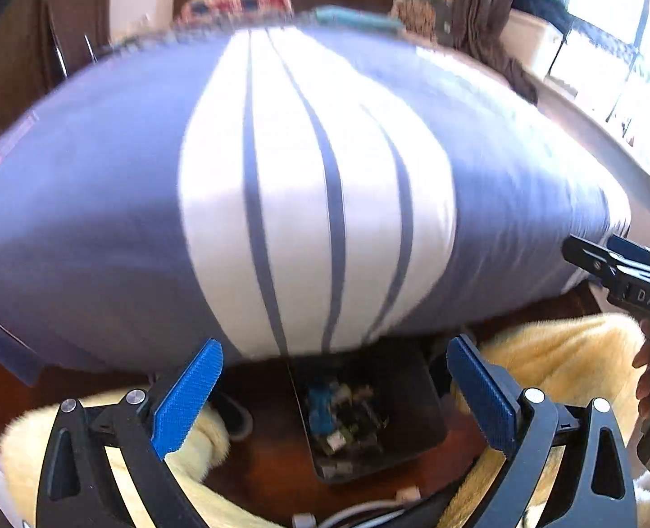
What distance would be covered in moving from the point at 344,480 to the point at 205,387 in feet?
0.970

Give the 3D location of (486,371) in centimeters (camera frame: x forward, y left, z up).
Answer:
(7.5, -5.3, -3.6)

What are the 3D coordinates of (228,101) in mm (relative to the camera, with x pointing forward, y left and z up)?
(225, 95, 157)

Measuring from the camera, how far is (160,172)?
0.528 ft

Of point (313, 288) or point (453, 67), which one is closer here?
point (313, 288)

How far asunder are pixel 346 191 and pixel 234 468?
21.89 inches

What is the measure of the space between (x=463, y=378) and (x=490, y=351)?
416 mm

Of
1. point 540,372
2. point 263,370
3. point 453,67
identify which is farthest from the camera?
point 453,67

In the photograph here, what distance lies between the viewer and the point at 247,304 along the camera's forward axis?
0.206m

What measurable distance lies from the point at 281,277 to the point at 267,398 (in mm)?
433

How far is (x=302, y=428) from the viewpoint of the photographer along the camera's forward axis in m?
0.490

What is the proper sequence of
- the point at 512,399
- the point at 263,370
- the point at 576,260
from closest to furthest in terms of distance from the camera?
the point at 512,399, the point at 576,260, the point at 263,370

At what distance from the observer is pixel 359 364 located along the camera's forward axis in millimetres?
569

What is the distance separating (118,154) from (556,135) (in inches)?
31.79

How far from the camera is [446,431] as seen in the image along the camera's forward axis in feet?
1.022

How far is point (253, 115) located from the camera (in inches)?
8.09

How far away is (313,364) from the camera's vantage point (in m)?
0.564

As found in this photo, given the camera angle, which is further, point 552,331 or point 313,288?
point 552,331

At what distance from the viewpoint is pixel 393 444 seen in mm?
444

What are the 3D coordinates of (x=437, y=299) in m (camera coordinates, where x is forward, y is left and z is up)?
(0.281, -0.121, -0.039)

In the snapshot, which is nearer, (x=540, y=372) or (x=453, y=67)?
(x=540, y=372)

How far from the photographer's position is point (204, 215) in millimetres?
163

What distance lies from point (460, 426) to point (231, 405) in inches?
20.11
